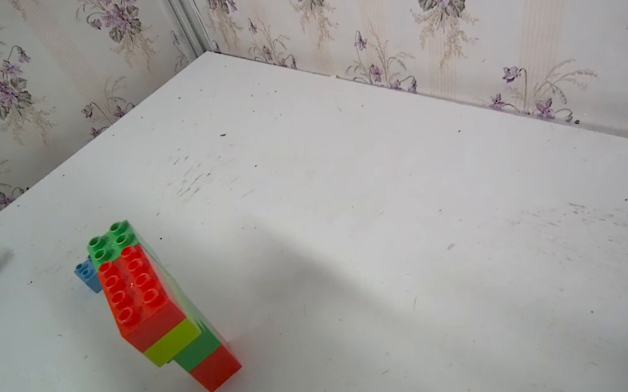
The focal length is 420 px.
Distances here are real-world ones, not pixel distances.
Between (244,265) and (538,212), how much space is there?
29.0cm

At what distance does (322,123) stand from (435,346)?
336mm

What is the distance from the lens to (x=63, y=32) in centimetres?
73.8

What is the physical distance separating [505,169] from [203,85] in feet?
1.741

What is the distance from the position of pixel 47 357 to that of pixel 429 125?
47.5cm

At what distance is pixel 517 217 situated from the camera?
38.3cm

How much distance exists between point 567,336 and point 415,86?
0.387 m

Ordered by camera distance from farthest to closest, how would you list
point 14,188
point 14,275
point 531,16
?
1. point 14,188
2. point 14,275
3. point 531,16

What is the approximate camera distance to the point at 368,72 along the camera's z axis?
0.644m

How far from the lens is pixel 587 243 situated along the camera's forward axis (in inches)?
13.50

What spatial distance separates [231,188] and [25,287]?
0.269 m

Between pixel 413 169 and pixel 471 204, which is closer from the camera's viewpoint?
pixel 471 204

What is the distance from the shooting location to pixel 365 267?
1.298 ft

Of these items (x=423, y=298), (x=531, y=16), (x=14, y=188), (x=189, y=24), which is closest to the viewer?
(x=423, y=298)

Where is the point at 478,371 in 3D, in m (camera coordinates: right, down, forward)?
(0.122, 0.122, 0.299)

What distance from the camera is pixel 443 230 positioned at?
398 millimetres

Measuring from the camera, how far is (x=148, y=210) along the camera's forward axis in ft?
1.838

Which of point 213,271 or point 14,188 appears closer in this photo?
point 213,271

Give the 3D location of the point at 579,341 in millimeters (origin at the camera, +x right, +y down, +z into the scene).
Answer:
(194, 99, 291)

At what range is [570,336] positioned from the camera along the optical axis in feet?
0.972

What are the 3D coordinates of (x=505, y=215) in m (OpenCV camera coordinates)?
(0.180, 0.018, 0.387)

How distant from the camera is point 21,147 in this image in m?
0.732

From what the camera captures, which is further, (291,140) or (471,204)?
(291,140)
